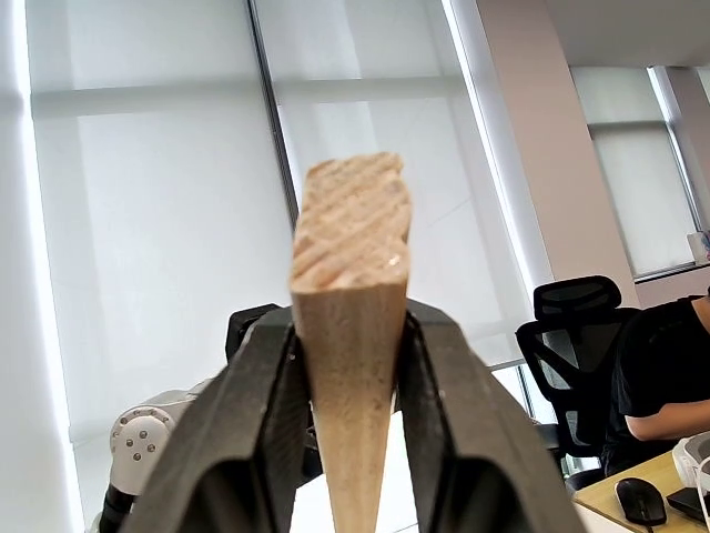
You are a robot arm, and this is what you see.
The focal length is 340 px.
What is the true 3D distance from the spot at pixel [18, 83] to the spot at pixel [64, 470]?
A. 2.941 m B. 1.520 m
B
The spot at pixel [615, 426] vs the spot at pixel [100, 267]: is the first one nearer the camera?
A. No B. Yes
B
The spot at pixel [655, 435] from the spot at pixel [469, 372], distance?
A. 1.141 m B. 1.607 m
A
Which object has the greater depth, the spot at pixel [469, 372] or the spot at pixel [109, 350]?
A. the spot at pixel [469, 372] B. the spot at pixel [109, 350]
B
